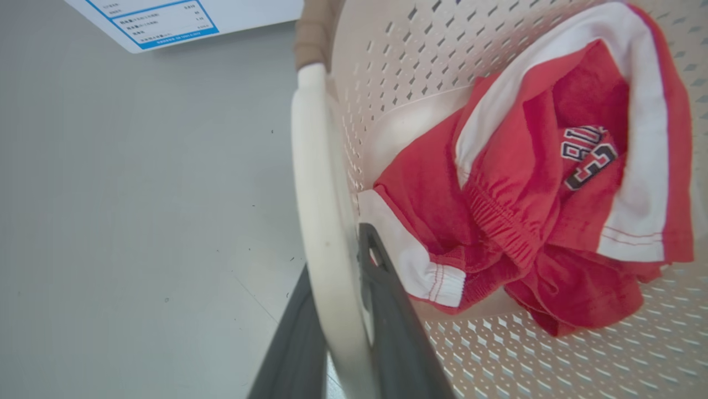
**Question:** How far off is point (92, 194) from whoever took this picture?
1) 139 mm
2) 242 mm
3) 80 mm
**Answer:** 2

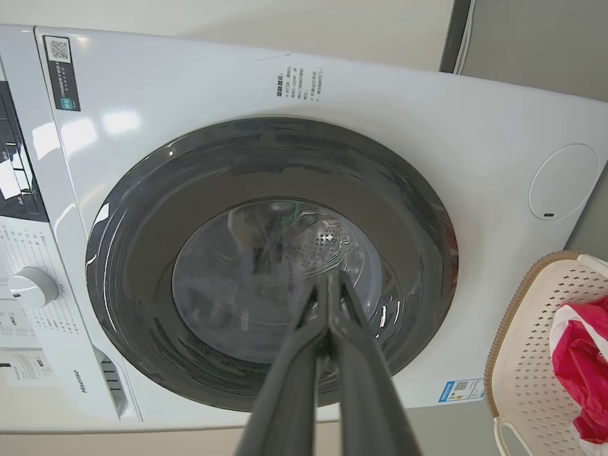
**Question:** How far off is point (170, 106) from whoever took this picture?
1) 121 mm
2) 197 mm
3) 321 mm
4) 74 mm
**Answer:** 3

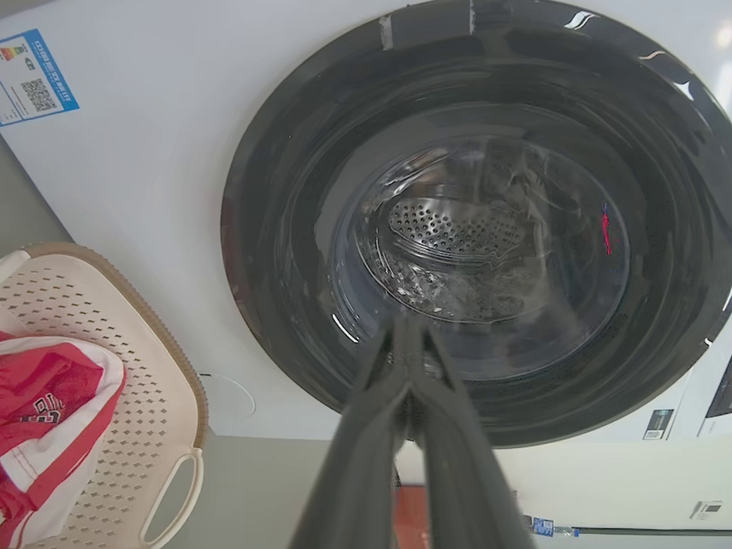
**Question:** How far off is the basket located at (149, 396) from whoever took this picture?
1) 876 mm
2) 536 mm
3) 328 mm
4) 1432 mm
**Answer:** 2

